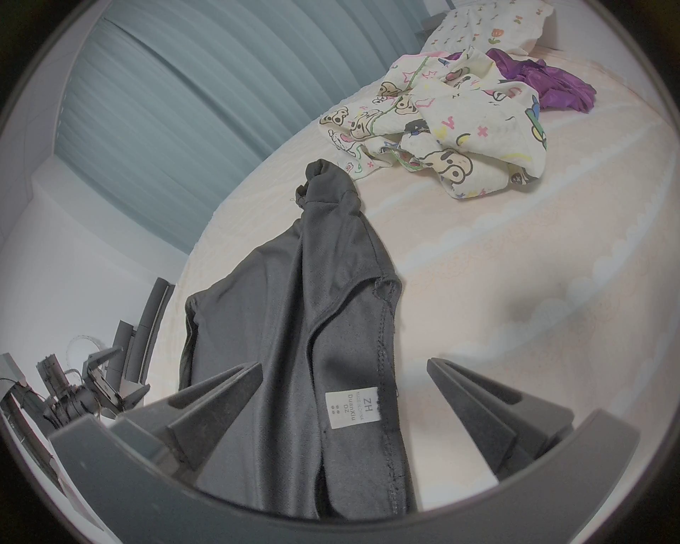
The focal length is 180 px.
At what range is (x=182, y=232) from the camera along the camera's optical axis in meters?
1.73

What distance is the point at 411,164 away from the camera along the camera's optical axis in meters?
0.17

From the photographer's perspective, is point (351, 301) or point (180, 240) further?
point (180, 240)

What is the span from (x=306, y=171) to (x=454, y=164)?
23.6 centimetres

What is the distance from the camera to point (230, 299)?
28.1 cm

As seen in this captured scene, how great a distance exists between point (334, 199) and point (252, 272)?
0.17m

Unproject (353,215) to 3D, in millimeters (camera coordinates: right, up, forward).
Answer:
(15, 57, 181)

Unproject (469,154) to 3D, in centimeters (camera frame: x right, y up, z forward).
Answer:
(10.2, 9.1, 10.9)

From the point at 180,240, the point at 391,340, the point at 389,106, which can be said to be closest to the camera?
the point at 391,340

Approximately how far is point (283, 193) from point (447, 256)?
1.238ft

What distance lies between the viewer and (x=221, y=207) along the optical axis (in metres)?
1.05

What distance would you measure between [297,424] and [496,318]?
16.2 cm

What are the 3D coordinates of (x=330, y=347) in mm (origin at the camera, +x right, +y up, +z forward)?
(-7, -56, 130)

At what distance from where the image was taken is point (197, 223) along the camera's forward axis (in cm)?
167.0

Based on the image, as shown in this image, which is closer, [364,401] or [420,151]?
[364,401]

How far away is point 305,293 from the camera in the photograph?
0.550 feet

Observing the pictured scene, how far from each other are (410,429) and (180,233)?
260.6cm

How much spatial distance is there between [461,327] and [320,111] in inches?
58.97

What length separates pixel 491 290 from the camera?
95 mm

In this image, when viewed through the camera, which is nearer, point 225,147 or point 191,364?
point 191,364

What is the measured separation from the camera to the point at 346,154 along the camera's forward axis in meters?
0.24

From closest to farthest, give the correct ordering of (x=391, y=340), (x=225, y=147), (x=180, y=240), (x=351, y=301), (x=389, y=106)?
(x=391, y=340) → (x=351, y=301) → (x=389, y=106) → (x=225, y=147) → (x=180, y=240)

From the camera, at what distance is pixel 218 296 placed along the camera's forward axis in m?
0.31
